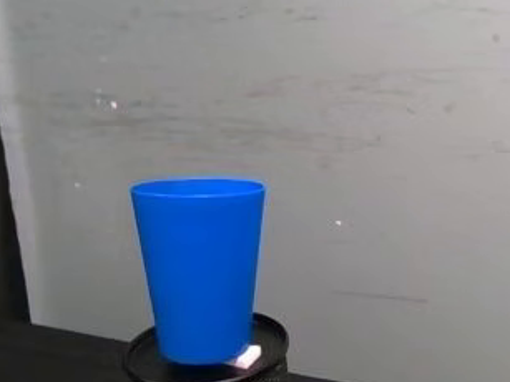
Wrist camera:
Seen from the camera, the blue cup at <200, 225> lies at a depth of 27.1 centimetres.
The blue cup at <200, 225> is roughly 4.8 centimetres across.
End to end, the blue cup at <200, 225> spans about 9.0 centimetres.
